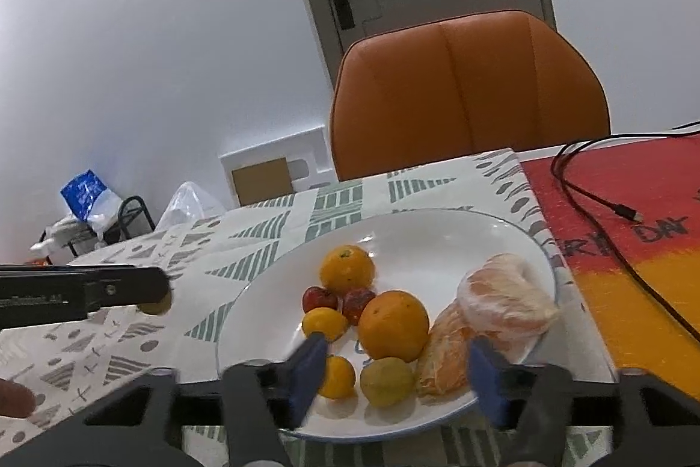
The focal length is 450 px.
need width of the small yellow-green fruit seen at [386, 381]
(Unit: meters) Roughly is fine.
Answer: 0.03 m.
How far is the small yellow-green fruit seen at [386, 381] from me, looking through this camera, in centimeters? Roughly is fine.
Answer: 22 cm.
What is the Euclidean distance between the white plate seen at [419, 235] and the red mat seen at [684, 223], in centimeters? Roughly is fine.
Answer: 22 cm.
